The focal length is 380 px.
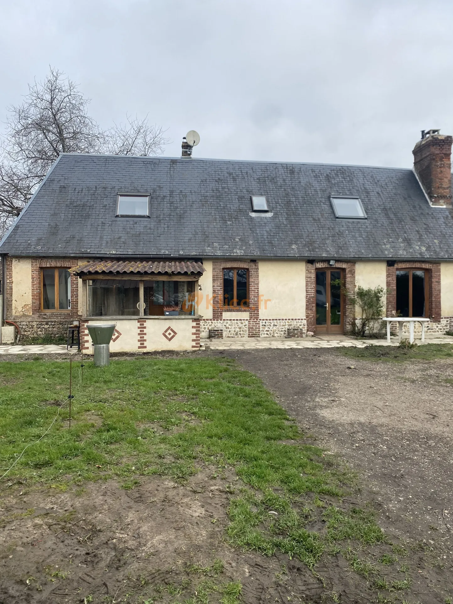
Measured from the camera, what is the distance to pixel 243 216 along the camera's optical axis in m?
14.3

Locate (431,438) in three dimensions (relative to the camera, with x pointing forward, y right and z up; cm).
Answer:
(466, 254, -169)

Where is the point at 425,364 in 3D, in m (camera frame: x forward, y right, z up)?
(9.09, 4.81, -1.52)

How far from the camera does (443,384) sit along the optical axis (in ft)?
23.9

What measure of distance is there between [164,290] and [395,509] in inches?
418

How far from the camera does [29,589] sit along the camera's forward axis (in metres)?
2.23

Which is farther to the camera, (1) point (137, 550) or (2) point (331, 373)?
(2) point (331, 373)

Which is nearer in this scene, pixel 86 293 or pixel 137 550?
pixel 137 550

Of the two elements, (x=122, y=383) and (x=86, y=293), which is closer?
(x=122, y=383)

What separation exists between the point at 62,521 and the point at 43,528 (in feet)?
0.45

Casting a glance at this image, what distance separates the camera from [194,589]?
225 centimetres

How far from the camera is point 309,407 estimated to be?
5836mm

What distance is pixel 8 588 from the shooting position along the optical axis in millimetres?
2225

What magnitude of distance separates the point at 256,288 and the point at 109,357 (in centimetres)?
612

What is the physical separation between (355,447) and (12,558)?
348 cm

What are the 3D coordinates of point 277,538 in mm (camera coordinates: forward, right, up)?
(2729, 371, -1717)

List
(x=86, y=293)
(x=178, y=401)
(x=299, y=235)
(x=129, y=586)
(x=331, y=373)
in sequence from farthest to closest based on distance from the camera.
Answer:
(x=299, y=235) > (x=86, y=293) > (x=331, y=373) > (x=178, y=401) > (x=129, y=586)

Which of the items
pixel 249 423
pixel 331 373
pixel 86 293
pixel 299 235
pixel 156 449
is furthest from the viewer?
pixel 299 235

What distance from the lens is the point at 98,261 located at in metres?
12.6

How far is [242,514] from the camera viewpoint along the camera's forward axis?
9.78ft

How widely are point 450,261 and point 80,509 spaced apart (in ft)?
49.1

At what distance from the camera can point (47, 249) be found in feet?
40.5

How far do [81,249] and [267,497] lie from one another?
36.7 feet
